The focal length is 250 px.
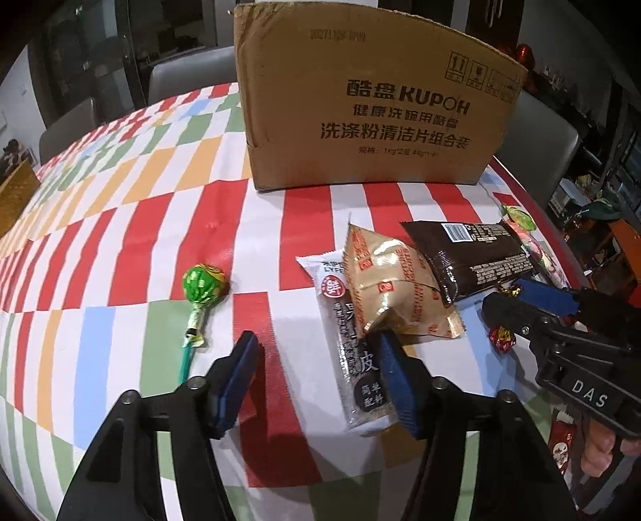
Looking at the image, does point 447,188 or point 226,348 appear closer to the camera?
point 226,348

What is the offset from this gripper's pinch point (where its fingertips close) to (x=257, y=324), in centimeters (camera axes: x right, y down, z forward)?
(-3.3, -0.6, 0.3)

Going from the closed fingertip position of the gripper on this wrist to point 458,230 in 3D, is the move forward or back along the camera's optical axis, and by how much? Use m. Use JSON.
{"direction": "forward", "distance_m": 0.022}

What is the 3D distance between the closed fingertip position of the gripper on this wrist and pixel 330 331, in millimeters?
8

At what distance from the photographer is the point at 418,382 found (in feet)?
0.246

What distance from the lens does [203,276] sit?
4.88 inches

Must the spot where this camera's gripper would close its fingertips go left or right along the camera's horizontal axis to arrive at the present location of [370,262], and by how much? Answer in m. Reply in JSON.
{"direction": "right", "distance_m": 0.025}

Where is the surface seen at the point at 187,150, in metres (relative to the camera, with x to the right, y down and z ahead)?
(-0.156, -0.147, 0.241)

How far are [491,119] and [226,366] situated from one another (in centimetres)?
25.9

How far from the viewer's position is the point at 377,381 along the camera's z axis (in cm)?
11.2

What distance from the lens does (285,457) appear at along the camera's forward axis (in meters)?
0.095

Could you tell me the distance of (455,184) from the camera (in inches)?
8.50

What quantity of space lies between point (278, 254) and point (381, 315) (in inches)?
3.31

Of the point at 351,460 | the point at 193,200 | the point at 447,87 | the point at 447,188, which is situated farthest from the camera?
the point at 447,188

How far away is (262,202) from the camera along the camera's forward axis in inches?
7.39

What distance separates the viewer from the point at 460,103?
0.434 feet

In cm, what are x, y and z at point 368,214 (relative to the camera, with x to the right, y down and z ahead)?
(3.9, -4.5, 18.3)

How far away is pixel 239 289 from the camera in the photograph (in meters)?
0.145

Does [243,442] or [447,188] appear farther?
[447,188]

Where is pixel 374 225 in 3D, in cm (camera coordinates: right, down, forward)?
(4.2, -3.5, 17.7)

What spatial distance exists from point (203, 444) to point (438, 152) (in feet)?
0.786

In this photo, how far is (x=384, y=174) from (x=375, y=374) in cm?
16.2

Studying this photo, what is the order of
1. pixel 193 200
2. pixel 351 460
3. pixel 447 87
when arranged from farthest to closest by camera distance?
pixel 193 200, pixel 447 87, pixel 351 460

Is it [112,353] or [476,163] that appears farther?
[476,163]

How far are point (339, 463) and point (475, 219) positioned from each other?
218mm

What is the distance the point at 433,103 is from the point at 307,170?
0.370 ft

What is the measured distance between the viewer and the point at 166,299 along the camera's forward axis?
0.455 ft
